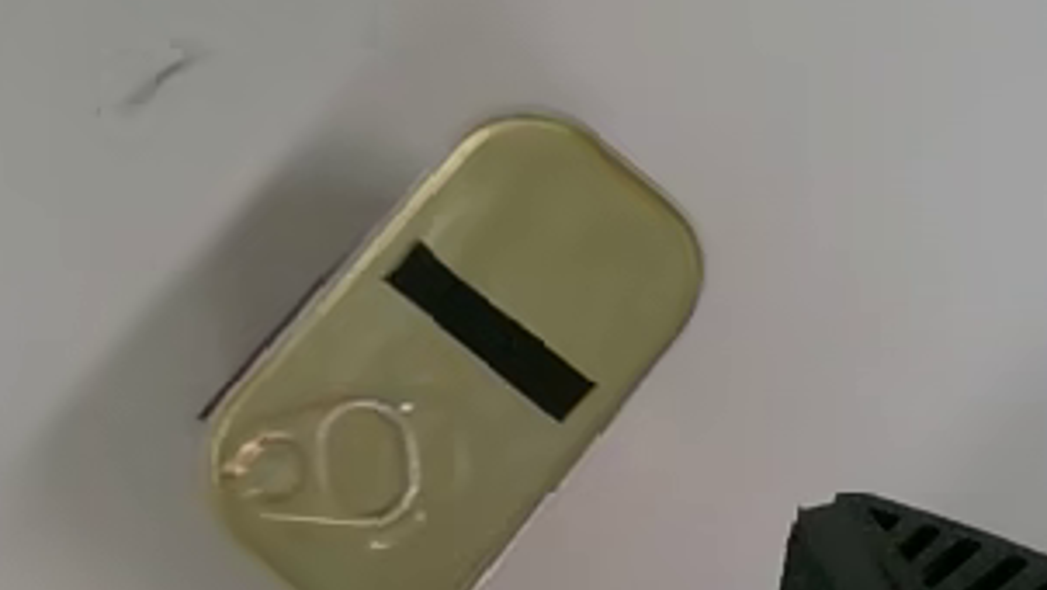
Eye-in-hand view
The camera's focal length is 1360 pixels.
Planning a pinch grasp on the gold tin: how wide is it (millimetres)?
54 mm
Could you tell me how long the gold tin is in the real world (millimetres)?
98 mm
